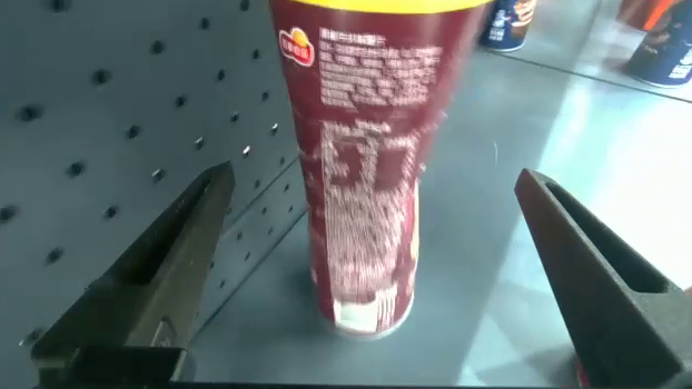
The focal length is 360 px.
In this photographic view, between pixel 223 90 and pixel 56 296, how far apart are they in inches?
4.30

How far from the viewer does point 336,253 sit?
6.39 inches

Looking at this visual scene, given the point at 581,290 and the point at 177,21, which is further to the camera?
the point at 177,21

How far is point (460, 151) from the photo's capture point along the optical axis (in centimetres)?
36.8

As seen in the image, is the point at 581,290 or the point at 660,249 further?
the point at 660,249

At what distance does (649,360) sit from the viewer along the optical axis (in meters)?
0.068

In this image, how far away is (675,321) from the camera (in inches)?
2.73

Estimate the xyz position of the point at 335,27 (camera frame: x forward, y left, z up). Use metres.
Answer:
(0.090, 0.002, 0.041)

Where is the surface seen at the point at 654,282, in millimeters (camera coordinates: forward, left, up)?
(80, -68, -20)

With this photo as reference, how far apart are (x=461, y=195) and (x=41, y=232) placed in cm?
28.8

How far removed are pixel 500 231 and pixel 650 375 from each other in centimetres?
23.7

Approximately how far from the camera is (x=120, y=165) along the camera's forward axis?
0.143m

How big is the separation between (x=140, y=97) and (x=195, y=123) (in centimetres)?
3.0

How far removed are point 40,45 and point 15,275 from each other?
75 millimetres

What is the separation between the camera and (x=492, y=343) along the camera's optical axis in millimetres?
228

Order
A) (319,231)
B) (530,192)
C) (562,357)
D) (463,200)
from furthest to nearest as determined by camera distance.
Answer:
(463,200) > (562,357) > (319,231) > (530,192)

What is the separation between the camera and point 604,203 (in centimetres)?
32.3

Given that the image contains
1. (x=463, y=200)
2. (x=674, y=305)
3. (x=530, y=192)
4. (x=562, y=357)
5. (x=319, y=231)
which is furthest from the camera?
(x=463, y=200)

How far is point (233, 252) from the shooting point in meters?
0.227

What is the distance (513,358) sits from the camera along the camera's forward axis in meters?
0.222

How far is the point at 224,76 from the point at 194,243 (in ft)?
0.350

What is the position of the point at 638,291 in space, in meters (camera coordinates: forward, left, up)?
(0.079, -0.064, -0.021)

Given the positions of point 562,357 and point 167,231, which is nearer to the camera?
point 167,231
